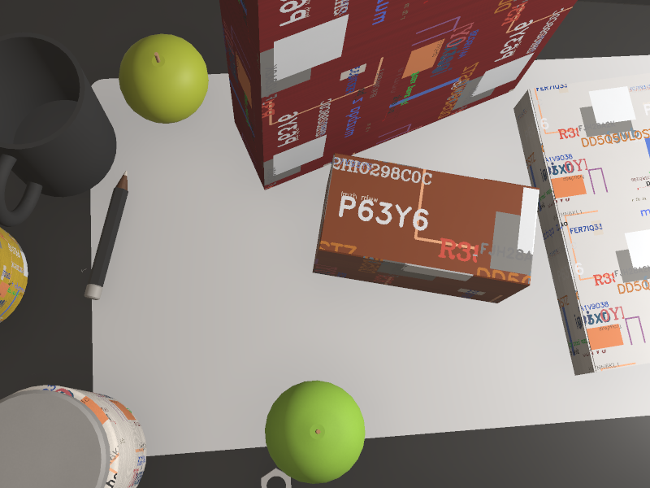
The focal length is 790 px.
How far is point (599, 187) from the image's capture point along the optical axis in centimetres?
54.7

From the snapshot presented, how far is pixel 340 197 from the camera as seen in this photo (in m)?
0.49

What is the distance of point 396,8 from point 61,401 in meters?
0.26

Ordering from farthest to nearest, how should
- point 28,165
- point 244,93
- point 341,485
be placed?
1. point 341,485
2. point 28,165
3. point 244,93

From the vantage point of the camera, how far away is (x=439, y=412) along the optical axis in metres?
0.54

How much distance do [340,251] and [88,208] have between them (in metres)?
0.19

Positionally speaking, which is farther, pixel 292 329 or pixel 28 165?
pixel 292 329

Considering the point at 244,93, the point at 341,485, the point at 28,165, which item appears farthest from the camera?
the point at 341,485

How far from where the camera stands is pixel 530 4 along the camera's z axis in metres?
0.45

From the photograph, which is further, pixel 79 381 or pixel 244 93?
pixel 79 381

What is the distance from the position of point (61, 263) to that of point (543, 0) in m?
0.36

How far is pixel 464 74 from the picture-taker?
20.17 inches

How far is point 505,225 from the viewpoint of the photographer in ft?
1.63

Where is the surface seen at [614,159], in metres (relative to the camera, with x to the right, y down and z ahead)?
(0.202, -0.059, 0.553)

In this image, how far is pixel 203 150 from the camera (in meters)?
0.57

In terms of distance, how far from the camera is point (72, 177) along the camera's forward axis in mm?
528

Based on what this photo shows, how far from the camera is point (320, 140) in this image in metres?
0.51

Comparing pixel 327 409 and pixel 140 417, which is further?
pixel 140 417

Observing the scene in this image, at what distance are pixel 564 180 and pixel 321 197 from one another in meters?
0.17

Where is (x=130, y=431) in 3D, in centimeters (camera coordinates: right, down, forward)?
(-11.6, 11.2, 47.4)

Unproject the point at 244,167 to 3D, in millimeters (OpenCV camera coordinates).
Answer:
(-58, -55, 572)

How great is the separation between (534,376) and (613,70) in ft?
0.80

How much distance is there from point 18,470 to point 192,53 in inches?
11.31
